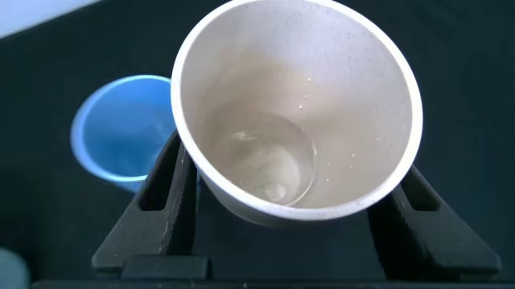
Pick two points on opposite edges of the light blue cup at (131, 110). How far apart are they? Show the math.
Physical span ≈ 7.2 cm
Endpoints: (94, 174), (153, 75)
Span in the image = √((153 − 94)² + (174 − 75)²) = 115 px
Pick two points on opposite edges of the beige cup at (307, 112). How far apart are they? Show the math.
Physical span ≈ 7.1 cm
Endpoints: (173, 112), (422, 112)
Span in the image = 422 − 173 = 249 px
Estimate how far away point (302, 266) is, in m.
0.229
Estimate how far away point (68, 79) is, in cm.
28.8
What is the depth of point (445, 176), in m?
0.275
